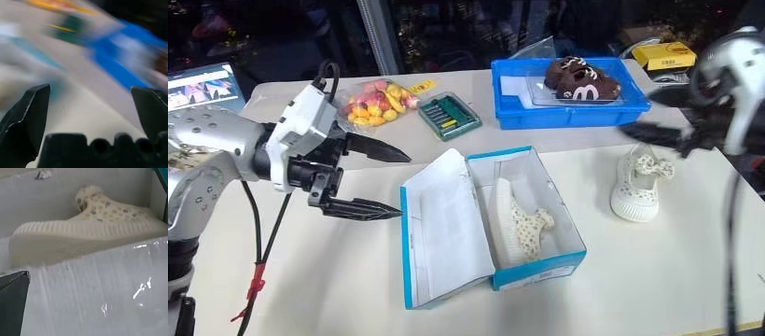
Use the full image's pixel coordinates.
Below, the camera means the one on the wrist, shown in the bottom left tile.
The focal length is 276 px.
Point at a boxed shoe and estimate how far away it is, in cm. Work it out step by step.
Position in the image: (84, 228)
Endpoints: (10, 239), (141, 206)
Size in the image = √((141 - 10)² + (239 - 206)²) = 135 px
True size ≈ 14.2 cm
Depth = focal length · true size / size in the image = 276 · 14.2 / 135 = 29.0 cm
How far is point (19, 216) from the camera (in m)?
0.321
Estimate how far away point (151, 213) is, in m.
0.297
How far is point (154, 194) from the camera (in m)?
0.308
